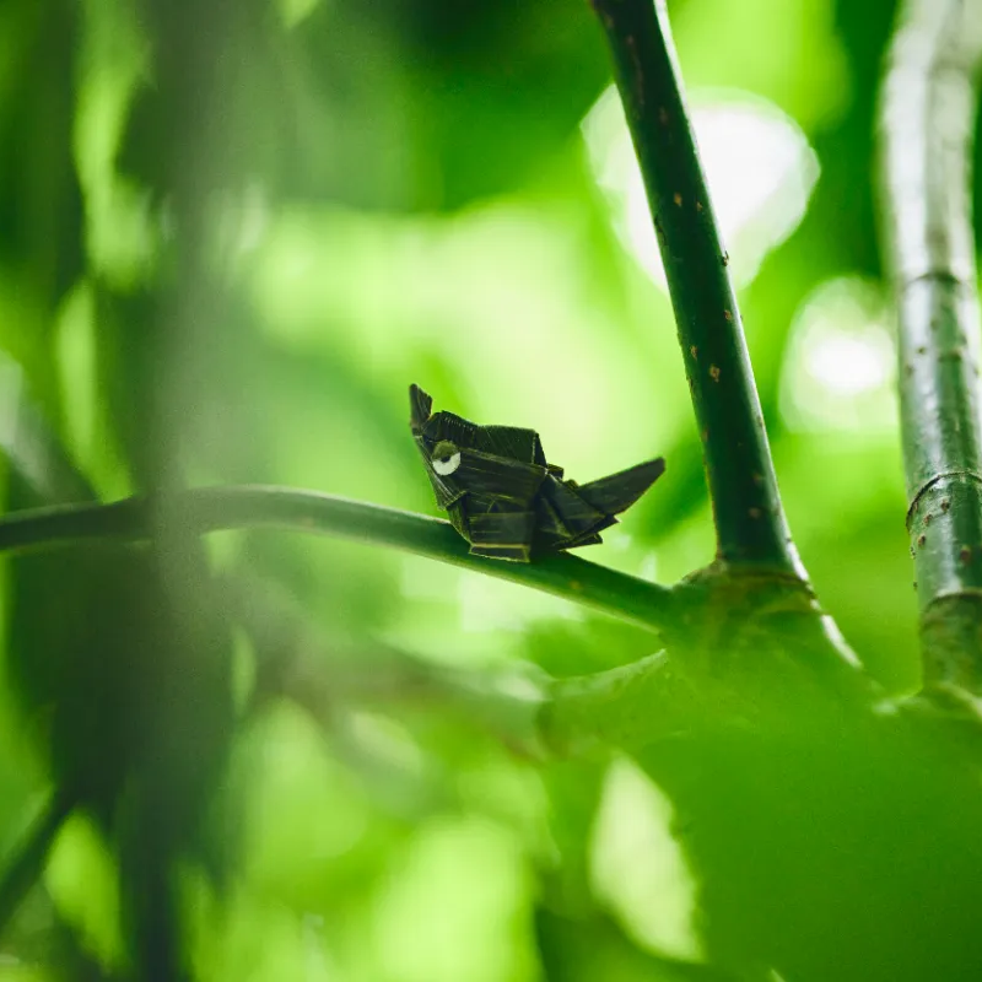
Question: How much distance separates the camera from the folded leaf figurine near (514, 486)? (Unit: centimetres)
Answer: The camera is 20.0 centimetres from the folded leaf figurine near (514, 486).

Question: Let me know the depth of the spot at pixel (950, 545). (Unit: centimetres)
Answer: That's 20.3 centimetres.

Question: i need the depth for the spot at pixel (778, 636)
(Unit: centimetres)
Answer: Its depth is about 19.8 centimetres.

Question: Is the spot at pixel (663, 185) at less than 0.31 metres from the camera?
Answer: yes

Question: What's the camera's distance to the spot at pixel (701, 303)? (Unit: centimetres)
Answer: It's about 20.4 centimetres away.

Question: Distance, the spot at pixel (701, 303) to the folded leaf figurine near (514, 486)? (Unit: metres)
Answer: It comes to 0.050 metres.

